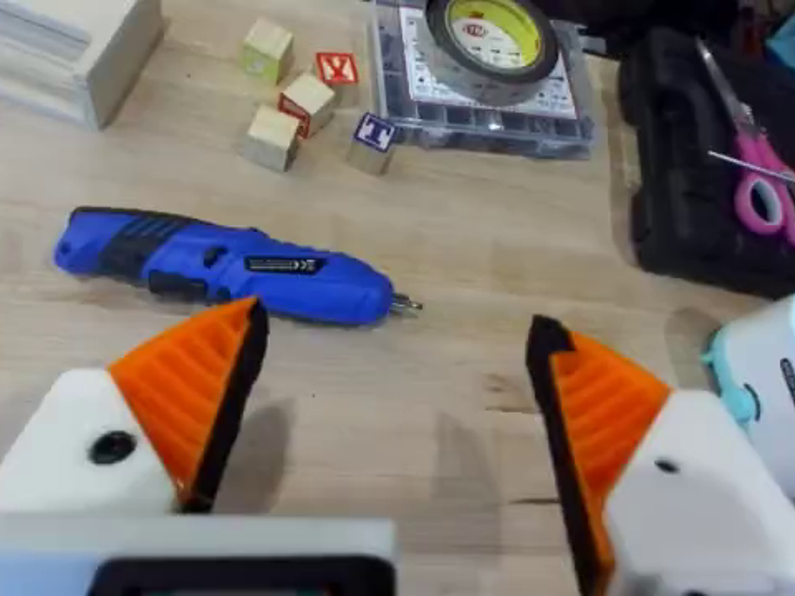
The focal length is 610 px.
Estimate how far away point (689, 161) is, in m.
0.480
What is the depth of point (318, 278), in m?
0.375
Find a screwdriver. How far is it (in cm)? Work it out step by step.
Pixel: (226, 267)
Opposite edges: (61, 237), (407, 297)
Size in the image = √((407 − 61)² + (297 − 237)²) = 351 px
Actual size ≈ 22.0 cm
Depth = focal length × actual size / size in the image = 610 × 22.0 / 351 = 38.2 cm
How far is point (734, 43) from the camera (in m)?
1.848
